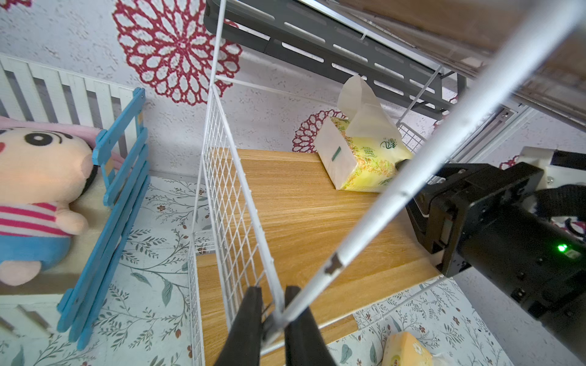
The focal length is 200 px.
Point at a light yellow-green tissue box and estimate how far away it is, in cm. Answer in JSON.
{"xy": [359, 160], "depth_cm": 22.4}
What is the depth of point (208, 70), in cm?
39.4
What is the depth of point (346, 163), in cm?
23.4
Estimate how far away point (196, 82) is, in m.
0.407
